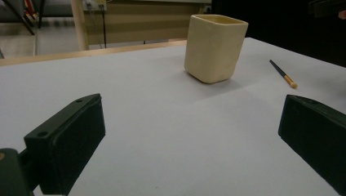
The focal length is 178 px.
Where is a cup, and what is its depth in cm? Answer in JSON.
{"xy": [214, 46], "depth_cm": 29.4}
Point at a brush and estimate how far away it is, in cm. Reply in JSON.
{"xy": [282, 74], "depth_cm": 40.9}
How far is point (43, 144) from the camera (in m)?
0.055
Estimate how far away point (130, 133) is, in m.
0.220
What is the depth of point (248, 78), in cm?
38.2
